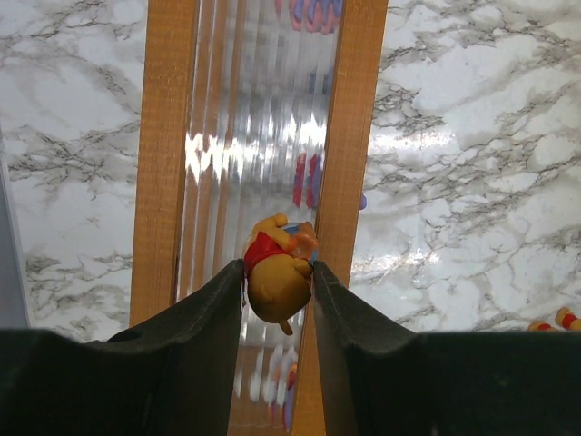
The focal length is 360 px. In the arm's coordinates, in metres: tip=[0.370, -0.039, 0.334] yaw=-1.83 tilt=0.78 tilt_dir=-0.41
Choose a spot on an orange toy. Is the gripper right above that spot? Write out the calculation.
Orange toy: pixel (279, 276)
Going straight down, the gripper lands at: (277, 267)
Gap right in the image ≈ -0.001 m
Gap up in the image ≈ 0.000 m
Image right, in the arm's axes = (cos(yaw), sin(yaw)) = (cos(-1.83), sin(-1.83)) = (-0.256, -0.967)
Image up, in the arm's axes = (-sin(yaw), cos(yaw)) = (0.967, -0.256)
Move = gap right * image right + gap up * image up = -0.001 * (-0.256, -0.967) + 0.000 * (0.967, -0.256) = (0.000, 0.001) m
Target = tip + move = (0.370, -0.039) + (0.000, 0.001) = (0.370, -0.038) m
Length of the move = sqrt(0.000^2 + 0.001^2) = 0.001 m
Lined up (within 0.02 m)? 0.001 < 0.02, so yes
